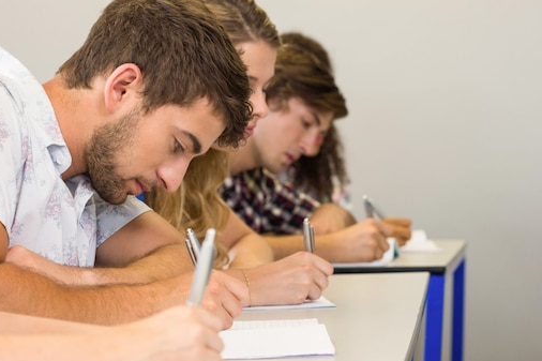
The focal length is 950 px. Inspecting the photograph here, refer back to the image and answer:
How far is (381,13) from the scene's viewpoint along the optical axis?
13.3 ft

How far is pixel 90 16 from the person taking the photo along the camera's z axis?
4.00 m

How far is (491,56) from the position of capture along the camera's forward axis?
3.99 meters

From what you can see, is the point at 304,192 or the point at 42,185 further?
the point at 304,192

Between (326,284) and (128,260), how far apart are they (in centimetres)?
37

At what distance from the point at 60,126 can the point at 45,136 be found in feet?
0.21

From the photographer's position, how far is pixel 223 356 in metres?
1.06

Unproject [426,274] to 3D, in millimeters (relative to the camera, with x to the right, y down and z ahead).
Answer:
(332, 201, 2028)

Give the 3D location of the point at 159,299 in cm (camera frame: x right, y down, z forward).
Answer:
(-16, 17, 133)

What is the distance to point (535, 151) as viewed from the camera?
3.95m

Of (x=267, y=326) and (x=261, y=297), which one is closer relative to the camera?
(x=267, y=326)

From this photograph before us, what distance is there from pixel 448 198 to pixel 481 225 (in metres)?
0.18

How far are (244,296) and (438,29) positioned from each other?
9.51ft

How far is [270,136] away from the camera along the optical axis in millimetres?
2812

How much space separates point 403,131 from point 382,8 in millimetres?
529

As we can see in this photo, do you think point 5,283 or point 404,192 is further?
point 404,192

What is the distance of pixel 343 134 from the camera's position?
160 inches

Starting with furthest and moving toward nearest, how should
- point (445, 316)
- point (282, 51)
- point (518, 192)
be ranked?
point (518, 192)
point (282, 51)
point (445, 316)

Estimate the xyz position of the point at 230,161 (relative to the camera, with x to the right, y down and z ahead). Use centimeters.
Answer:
(-10, -5, 247)

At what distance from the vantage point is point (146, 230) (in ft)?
5.72

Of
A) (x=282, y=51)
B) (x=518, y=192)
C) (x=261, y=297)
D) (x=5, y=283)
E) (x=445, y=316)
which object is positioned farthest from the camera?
(x=518, y=192)

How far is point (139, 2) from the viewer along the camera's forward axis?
1.51 metres

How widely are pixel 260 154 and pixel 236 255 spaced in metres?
0.71
